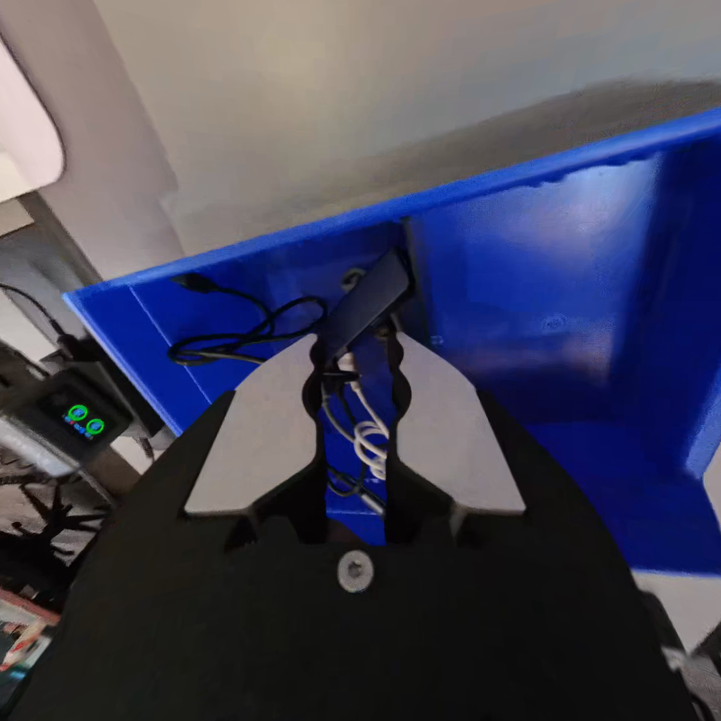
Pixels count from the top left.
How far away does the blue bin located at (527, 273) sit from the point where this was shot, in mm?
185 millimetres.
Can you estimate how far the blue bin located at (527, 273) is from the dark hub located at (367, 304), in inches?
4.0 inches.
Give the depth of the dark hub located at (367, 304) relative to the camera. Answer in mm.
167 millimetres.
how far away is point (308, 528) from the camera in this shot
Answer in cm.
19.9 centimetres.
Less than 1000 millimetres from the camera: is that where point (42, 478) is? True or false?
False.
